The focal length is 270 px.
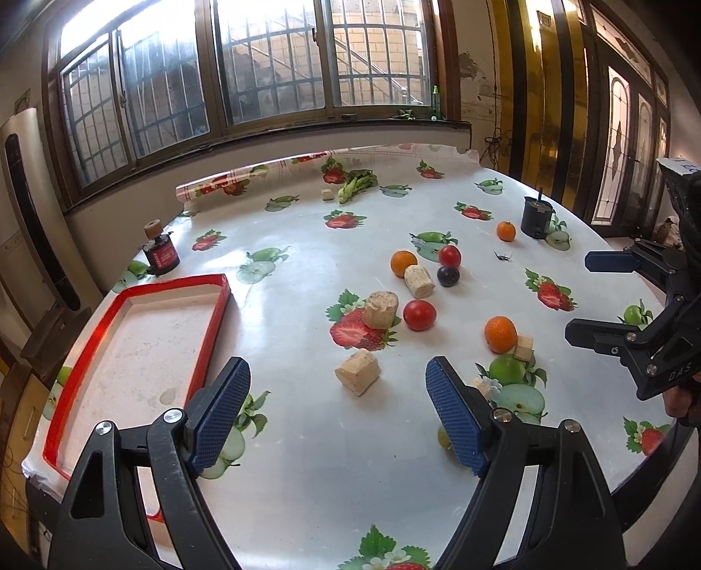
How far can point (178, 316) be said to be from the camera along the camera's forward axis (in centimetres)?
31.6

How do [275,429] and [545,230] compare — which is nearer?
[275,429]

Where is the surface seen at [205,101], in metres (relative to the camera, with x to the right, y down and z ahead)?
(-0.741, -1.046, 1.121)

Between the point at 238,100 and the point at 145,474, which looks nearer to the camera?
the point at 145,474

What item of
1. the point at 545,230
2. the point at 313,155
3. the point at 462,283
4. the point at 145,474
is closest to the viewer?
the point at 145,474

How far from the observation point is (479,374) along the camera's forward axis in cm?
21.6

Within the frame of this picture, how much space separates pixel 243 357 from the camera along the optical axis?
10.31 inches

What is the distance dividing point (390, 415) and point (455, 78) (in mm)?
1600

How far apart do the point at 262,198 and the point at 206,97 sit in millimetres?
1104

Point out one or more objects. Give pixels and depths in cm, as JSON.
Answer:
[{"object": "red-rimmed shallow tray", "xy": [132, 351], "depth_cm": 27.0}]

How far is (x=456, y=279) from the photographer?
31.0 centimetres

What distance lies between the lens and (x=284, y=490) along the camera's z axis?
0.156 meters

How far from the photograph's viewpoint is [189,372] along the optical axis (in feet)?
0.803

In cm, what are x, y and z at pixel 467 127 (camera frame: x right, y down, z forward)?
(74.1, -90.8, 120.8)

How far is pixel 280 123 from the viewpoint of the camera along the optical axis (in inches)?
50.15

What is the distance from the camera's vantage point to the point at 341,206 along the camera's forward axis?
541 mm

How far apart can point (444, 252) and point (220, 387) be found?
12.50 inches

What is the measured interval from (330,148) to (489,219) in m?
1.084
